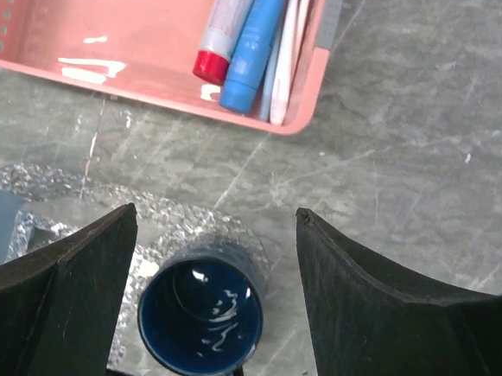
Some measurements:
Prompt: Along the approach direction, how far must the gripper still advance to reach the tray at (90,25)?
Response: About 25.0 centimeters.

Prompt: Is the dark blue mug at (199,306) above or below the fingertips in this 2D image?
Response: Below.

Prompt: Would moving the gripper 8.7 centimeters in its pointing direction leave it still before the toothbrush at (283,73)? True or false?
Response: True.

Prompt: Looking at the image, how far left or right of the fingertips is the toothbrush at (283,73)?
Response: Right by 5.3 centimeters.

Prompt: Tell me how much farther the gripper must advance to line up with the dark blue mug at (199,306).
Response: About 4.0 centimeters.

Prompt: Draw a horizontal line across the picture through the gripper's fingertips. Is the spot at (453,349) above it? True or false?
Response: False.

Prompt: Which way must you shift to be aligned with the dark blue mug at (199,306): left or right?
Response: Left.

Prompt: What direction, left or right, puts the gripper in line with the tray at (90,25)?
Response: Left.

